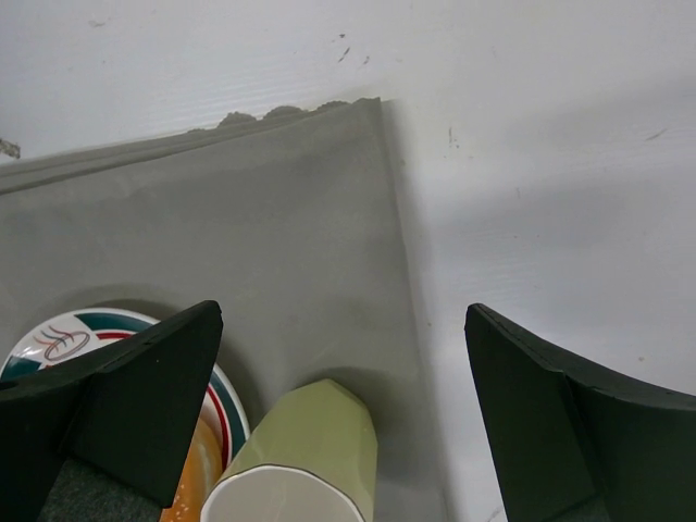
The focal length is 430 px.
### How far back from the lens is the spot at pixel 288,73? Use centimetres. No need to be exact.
28

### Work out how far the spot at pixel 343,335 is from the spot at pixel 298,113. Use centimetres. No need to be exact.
15

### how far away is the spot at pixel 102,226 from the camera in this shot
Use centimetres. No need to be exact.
30

